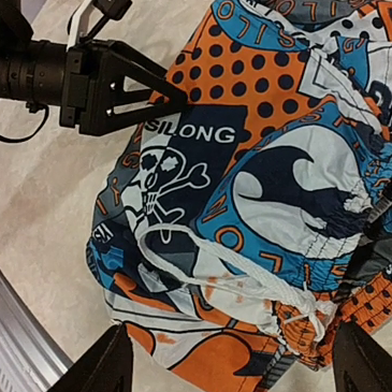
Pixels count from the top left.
- Distance, please: fingertips to the shorts @ (279, 180). Roughly is fine.
- approximately 6 inches
